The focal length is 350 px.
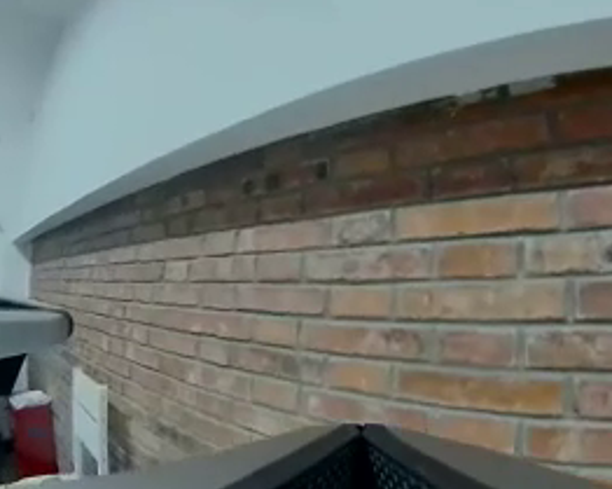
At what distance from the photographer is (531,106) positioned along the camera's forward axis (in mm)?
405

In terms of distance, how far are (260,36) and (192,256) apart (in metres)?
0.517

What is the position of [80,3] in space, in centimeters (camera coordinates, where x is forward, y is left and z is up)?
(213.9, 170.4, 173.1)

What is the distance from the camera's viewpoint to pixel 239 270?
2.413 ft

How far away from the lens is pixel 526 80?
0.410 metres

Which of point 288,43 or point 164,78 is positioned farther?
point 164,78

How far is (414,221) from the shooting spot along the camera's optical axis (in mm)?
499

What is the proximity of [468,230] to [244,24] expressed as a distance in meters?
0.558

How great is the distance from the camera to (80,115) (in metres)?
1.291

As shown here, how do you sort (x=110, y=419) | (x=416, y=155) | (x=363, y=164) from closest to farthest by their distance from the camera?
(x=416, y=155) → (x=363, y=164) → (x=110, y=419)

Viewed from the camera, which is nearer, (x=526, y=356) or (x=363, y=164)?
(x=526, y=356)

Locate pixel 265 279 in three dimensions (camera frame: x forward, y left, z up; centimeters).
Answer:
(68.2, 8.0, -6.7)

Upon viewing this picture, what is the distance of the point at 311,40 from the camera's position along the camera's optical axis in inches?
19.39

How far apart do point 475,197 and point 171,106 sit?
65.2 cm

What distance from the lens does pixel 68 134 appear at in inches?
54.09

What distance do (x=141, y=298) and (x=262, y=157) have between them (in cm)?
58.3

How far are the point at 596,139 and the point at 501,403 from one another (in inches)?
14.45

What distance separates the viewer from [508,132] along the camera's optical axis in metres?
0.424

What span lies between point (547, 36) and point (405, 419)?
1.723ft

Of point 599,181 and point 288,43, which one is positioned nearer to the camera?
point 599,181

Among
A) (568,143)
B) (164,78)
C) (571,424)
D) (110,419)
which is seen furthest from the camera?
(110,419)

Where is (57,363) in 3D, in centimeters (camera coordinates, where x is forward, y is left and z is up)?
(157.3, 125.7, -57.4)

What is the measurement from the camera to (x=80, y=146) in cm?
119.7
